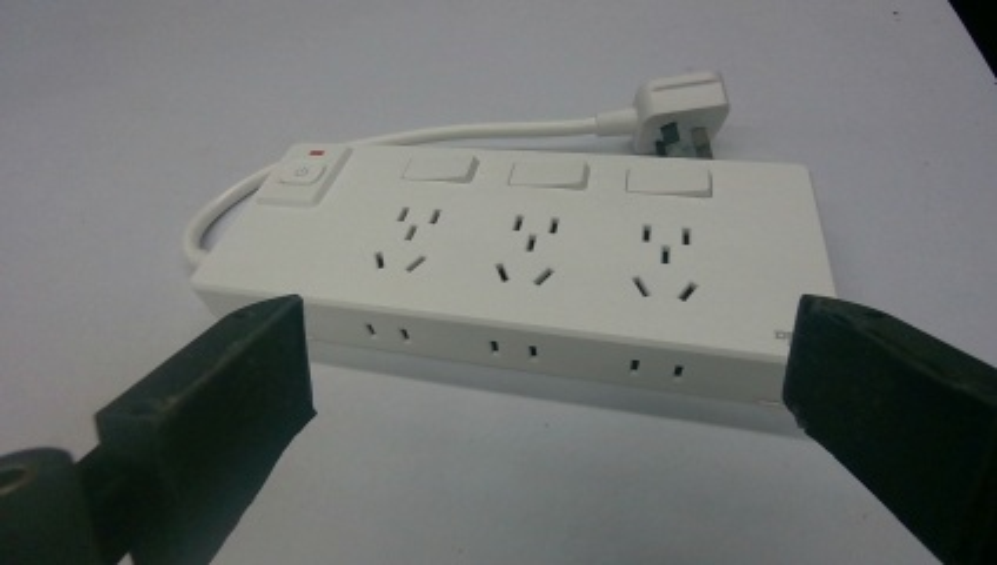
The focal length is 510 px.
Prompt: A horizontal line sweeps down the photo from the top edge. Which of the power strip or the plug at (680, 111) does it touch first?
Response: the plug

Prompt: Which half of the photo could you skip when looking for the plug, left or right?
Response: left

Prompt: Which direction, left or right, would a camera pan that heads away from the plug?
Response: left

